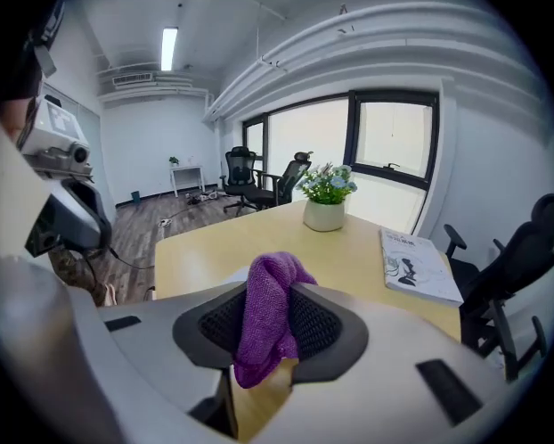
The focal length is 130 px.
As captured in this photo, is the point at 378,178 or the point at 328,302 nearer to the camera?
the point at 328,302

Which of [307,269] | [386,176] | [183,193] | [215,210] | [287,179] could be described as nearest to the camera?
[307,269]

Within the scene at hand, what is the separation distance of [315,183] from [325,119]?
180.9cm

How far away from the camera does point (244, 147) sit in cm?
210.2

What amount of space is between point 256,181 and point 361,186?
172.2cm

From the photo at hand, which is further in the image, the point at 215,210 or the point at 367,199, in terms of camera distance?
the point at 215,210

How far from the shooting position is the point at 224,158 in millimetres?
3389

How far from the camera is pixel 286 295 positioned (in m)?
0.091

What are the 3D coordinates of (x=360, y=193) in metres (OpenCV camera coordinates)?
(1.010, -0.346, 1.472)

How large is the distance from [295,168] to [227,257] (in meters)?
1.779

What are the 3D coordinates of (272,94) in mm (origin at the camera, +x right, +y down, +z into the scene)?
(-60, -1961, 1591)

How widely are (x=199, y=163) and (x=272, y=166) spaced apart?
227.4cm

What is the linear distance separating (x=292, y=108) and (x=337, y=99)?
0.785m

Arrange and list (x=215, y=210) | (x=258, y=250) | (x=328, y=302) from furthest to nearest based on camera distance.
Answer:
1. (x=215, y=210)
2. (x=258, y=250)
3. (x=328, y=302)

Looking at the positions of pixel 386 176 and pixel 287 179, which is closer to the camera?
pixel 386 176

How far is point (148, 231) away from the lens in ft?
5.160

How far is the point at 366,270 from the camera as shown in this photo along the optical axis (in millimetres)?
236

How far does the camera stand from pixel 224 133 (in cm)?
308.4

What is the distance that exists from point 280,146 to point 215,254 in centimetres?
249.7

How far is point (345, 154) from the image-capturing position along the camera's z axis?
1.394 meters

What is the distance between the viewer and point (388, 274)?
0.691ft

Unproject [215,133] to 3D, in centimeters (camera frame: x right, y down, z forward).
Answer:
(-170.8, -246.2, 312.0)

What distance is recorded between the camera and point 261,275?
8.7 cm
